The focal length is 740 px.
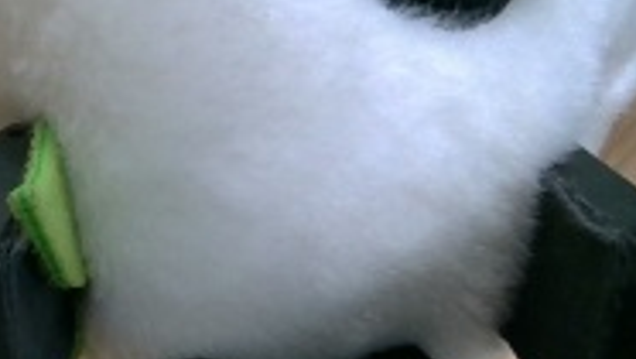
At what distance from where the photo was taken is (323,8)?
3.24 inches

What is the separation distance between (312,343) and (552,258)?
0.027 metres

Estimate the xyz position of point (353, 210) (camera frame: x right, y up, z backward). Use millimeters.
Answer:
(4, -3, -86)

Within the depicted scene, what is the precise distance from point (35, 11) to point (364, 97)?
42 millimetres

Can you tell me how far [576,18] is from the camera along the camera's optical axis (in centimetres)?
9.3

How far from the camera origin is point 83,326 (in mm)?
88

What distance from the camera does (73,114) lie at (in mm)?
80

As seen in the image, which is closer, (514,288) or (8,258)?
(8,258)

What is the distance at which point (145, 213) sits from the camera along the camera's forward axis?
8.9 centimetres

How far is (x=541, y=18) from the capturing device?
0.302 ft

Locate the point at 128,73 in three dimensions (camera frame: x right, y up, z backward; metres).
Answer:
(-0.022, 0.013, -0.085)

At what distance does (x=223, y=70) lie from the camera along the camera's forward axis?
0.271ft

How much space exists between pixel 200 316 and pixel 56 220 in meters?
0.019

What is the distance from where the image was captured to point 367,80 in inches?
3.33

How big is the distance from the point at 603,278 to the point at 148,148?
50 millimetres

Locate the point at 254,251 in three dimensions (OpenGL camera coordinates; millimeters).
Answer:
(-8, -8, -86)

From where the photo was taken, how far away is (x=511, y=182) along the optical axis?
8.2 cm

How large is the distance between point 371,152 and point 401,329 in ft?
0.065

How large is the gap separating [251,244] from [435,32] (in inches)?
1.27
